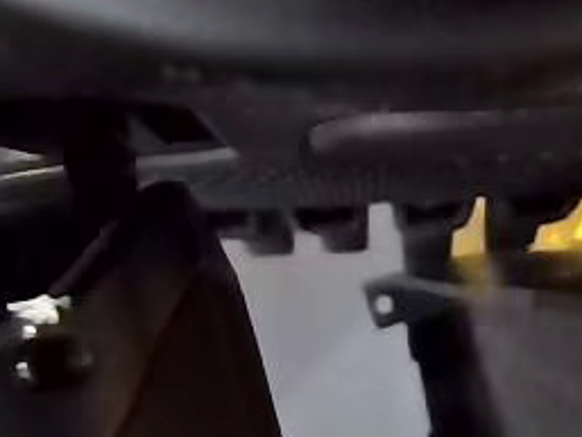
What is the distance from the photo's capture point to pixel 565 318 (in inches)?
5.00

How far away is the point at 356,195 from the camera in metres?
0.099

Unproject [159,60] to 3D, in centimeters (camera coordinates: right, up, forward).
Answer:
(-1.1, 1.4, 6.3)

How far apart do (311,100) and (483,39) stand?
0.018 metres

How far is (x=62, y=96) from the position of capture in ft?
0.237

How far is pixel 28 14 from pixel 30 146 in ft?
0.060

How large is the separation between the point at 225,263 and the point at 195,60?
0.030 meters

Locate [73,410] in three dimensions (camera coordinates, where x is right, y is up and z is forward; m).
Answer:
(-0.017, -0.015, 0.054)

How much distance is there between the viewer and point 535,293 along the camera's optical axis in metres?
0.134

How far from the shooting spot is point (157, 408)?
62mm

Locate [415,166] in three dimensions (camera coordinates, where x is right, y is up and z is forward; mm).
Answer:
(16, 7, 89)

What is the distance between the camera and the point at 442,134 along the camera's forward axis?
0.081 metres

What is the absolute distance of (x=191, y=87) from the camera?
0.218 ft

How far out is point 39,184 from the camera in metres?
0.073

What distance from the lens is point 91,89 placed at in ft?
0.225
